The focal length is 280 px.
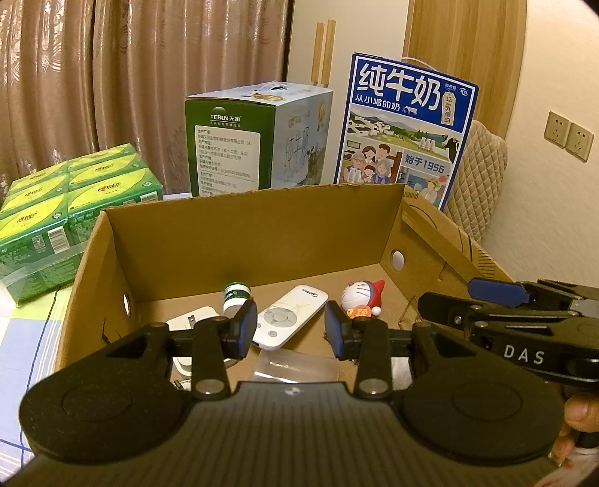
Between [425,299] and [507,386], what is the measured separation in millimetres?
123

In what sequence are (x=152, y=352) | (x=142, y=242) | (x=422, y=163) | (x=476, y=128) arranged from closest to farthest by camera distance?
(x=152, y=352)
(x=142, y=242)
(x=422, y=163)
(x=476, y=128)

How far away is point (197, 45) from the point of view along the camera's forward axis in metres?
0.943

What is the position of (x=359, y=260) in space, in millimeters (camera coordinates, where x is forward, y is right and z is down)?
(372, 91, 30)

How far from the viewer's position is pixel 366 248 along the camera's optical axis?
0.360 meters

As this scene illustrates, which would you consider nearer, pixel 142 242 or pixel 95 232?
pixel 95 232

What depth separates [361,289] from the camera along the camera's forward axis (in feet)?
0.942

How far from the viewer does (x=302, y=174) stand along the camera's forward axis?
0.438m

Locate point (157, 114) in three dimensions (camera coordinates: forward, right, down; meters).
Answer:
(1.079, -0.620, -0.569)

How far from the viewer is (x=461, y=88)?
355 mm

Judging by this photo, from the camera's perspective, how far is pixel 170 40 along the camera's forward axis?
0.900m

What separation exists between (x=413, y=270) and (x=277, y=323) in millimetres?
181

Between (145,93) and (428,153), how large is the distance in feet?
3.815

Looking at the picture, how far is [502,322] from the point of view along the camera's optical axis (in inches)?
3.89

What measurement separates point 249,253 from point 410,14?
1.858 ft

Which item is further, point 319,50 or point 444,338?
point 319,50

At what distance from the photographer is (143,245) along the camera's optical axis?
0.246m

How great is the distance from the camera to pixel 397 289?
13.88 inches

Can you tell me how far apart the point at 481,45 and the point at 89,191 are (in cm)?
89.0

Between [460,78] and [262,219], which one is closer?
[262,219]

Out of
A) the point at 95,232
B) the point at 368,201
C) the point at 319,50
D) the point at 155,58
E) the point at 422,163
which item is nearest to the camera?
the point at 95,232

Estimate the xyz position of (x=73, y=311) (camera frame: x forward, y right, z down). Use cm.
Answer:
(12.7, -13.3, 4.4)

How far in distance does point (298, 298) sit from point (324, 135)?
338 mm
